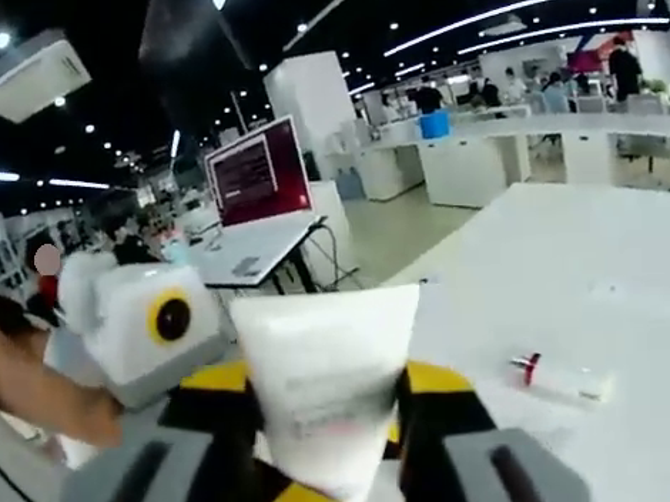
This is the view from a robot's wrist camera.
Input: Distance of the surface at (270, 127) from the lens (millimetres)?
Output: approx. 662 millimetres
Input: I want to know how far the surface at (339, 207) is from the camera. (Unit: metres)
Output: approx. 2.254 metres
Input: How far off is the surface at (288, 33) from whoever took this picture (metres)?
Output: approx. 3.357 metres
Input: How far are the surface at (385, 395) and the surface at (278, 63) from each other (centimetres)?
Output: approx. 512.9 centimetres
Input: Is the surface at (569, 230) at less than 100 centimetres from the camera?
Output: yes
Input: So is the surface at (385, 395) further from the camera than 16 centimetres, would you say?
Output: no
